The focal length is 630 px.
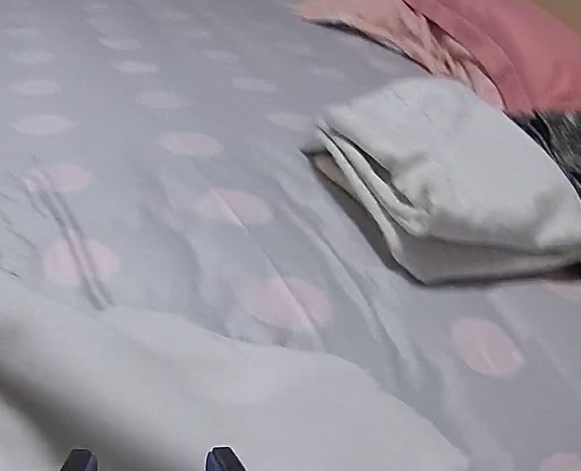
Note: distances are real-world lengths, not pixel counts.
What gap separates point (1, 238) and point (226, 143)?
1.035 feet

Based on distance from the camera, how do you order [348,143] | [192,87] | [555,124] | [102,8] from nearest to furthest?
[348,143] → [555,124] → [192,87] → [102,8]

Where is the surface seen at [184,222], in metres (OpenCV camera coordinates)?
(-0.096, -0.012, 0.558)

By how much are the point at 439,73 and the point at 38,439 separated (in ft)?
3.584

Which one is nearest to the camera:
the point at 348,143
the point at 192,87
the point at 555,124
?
the point at 348,143

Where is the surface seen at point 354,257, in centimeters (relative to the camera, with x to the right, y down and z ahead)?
(5.9, 1.9, 56.7)

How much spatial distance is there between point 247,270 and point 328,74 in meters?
0.625

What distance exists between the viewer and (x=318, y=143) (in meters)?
0.717

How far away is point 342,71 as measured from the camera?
1.084 meters

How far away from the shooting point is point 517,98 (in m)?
1.019

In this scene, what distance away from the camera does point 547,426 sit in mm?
437

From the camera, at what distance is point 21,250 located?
18.62 inches

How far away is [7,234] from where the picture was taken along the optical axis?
48.7 cm

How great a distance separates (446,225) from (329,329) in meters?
0.151

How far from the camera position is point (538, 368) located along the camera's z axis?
1.623ft

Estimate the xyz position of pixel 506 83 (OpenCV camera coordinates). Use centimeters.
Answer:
(39.6, -27.7, 104.8)

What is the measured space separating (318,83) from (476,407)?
0.669 m

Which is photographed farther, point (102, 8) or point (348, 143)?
point (102, 8)

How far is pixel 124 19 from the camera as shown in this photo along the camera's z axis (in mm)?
1168

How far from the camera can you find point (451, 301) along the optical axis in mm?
546

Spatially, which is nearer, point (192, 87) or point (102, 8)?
point (192, 87)

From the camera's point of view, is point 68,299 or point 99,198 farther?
point 99,198

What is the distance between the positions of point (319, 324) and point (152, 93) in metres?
0.493
